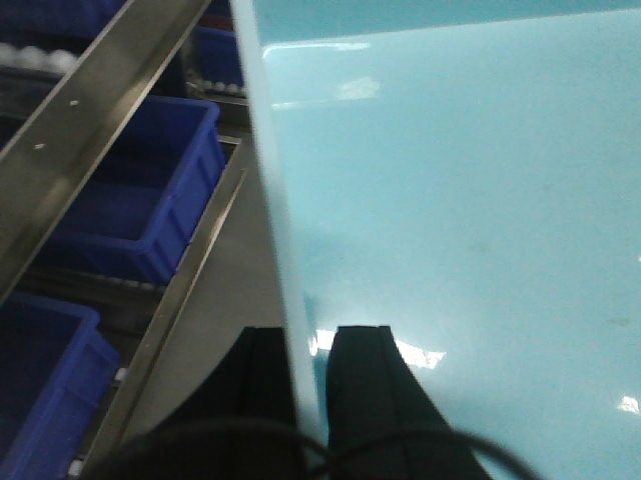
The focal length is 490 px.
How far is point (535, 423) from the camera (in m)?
0.16
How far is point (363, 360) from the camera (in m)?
0.10
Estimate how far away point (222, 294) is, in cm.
117.5
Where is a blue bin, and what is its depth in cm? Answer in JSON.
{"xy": [127, 227], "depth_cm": 104.0}
